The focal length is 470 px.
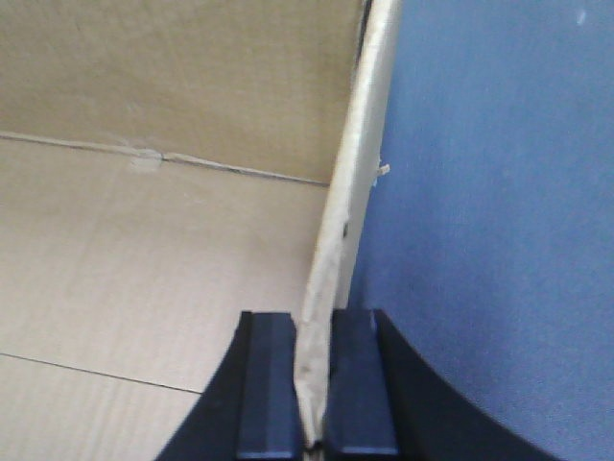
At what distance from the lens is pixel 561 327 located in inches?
14.27

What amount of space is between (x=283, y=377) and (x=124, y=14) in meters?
0.198

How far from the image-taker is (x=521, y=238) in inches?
15.47

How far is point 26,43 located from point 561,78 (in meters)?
0.439

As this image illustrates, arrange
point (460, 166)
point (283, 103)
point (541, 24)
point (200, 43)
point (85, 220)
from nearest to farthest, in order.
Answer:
point (200, 43)
point (283, 103)
point (85, 220)
point (460, 166)
point (541, 24)

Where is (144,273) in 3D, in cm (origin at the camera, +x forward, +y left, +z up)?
(31.4, 10.7, -3.8)

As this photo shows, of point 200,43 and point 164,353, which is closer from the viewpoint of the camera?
point 200,43

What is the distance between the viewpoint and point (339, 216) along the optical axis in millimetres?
102

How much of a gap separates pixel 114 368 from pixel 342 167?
24.6cm

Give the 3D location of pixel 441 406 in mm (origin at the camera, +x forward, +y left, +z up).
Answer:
(76, -22, -31)

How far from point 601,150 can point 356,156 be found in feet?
1.321

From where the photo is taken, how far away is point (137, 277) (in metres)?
0.313

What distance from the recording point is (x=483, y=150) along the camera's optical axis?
426 mm

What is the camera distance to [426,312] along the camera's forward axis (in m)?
0.372

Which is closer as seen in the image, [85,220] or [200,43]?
[200,43]

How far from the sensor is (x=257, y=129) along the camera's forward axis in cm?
29.7

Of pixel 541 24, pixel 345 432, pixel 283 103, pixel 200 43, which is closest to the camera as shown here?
pixel 345 432

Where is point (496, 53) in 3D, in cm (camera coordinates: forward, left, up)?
(46.6, -18.5, 15.8)

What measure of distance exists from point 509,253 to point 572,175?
9.4 centimetres

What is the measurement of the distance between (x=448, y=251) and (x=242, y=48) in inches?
9.61

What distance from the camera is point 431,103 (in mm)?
447

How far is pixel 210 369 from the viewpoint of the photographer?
273mm

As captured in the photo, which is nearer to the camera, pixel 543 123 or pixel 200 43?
pixel 200 43
